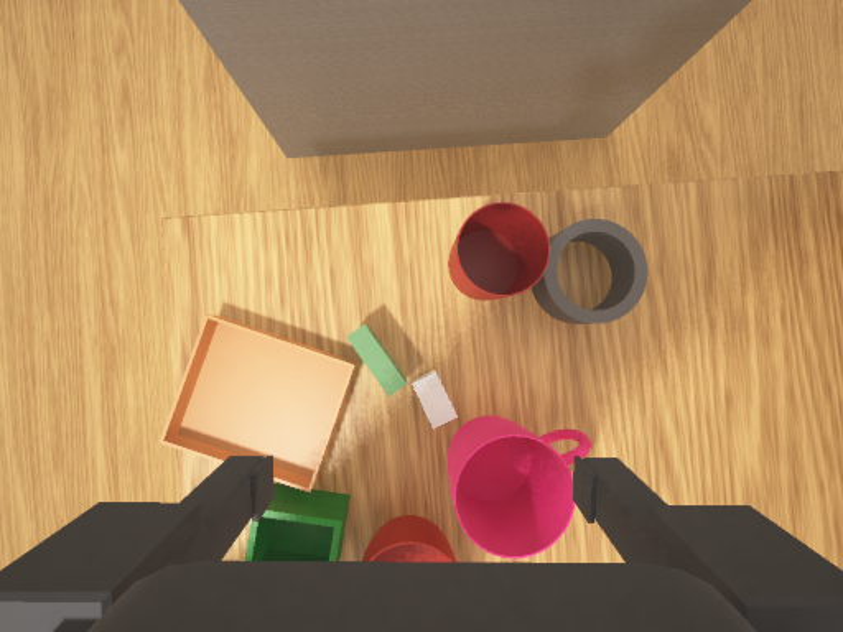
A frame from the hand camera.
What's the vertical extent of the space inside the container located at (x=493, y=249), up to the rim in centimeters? 9.1 cm
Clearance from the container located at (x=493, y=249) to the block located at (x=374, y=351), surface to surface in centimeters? 9.6 cm
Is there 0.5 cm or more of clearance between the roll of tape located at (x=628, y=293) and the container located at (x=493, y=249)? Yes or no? yes
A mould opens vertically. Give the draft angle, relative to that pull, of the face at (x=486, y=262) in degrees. 90°
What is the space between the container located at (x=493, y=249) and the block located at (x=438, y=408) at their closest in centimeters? 8.3 cm
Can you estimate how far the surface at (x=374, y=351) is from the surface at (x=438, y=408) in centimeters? 8.9 cm
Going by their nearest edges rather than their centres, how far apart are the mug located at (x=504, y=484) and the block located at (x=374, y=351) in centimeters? 7.2 cm
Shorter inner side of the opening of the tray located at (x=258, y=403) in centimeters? 12.3 cm
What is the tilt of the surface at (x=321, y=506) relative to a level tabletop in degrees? 90°
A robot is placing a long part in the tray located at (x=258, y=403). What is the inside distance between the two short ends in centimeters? 14.5 cm
